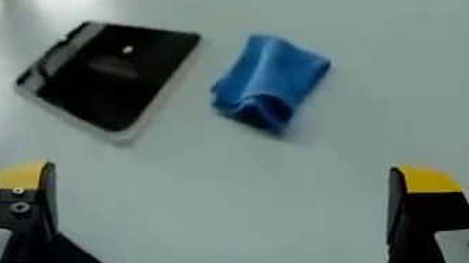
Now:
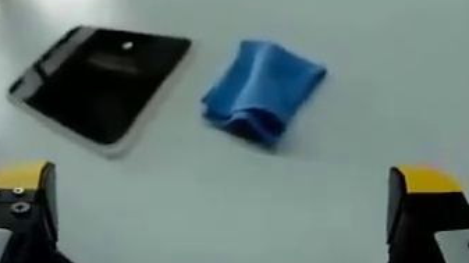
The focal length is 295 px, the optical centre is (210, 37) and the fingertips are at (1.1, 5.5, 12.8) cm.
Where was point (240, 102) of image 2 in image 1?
[249, 89]
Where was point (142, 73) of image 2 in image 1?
[141, 77]
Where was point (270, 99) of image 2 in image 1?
[278, 86]
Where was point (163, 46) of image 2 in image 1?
[171, 42]
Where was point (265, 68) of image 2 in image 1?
[272, 59]
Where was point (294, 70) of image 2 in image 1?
[300, 62]
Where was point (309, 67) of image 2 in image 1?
[315, 59]
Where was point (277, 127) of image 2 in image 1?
[285, 113]
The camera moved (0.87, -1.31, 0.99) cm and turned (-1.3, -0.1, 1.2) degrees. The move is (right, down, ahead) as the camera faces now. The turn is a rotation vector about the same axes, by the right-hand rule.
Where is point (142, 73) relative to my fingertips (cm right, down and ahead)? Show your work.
In image 1: (141, 77)
Lens distortion: small
Corrected for the turn = (141, 77) rotated by (1.3, 0.1, -1.2) degrees = (143, 72)
Disparity in x = 143 - 142 = 1 px, too small to triangulate
Depth by eye ≈ 30.5 cm
Right of the camera ≈ -7.2 cm
Down from the camera ≈ 3.8 cm
Offset = (right, down, depth) - fingertips = (-7.2, 3.8, 30.5) - (1.1, 5.5, 12.8) = (-8.3, -1.7, 17.7) cm
Between the fingers? no
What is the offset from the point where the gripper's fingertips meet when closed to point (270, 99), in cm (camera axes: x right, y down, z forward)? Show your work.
In image 1: (278, 86)
Lens distortion: small
Corrected for the turn = (278, 86) rotated by (1.3, 0.1, -1.2) degrees = (279, 78)
Disparity in y = 78 - 99 = -21 px
Pixels from centre = 78 - 37 = 41 px
Depth = (focal length × move down - pixels from centre × move ahead) / disparity = (295 × (-1.31) - 41 × 0.99) / (-21) = (-386.45 - 40.59) / (-21) = -427.04 / (-21) = 20.3 cm
Right of the camera ≈ 4.3 cm
Down from the camera ≈ 4.4 cm
Offset = (right, down, depth) - fingertips = (4.3, 4.4, 20.3) - (1.1, 5.5, 12.8) = (3.2, -1.1, 7.5) cm
Between the fingers? no
